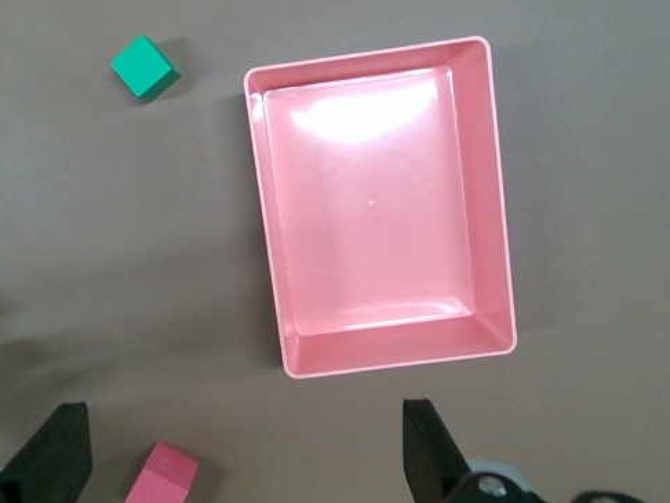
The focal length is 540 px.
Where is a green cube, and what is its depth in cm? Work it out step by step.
Position in the image: (142, 66)
Edges: (125, 47), (163, 91)
Apparent size = sqrt((163 - 125)^2 + (91 - 47)^2) = 58 px
Actual size: about 6.1 cm
Depth = focal length * actual size / apparent size = 540 * 6.1 / 58 = 56.8 cm
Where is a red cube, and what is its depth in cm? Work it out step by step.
Position in the image: (161, 487)
Edges: (140, 474), (186, 498)
Apparent size = sqrt((186 - 140)^2 + (498 - 474)^2) = 52 px
Actual size: about 6.2 cm
Depth = focal length * actual size / apparent size = 540 * 6.2 / 52 = 64.4 cm
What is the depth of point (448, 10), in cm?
60.0
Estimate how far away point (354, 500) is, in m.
0.68
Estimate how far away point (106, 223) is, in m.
0.65
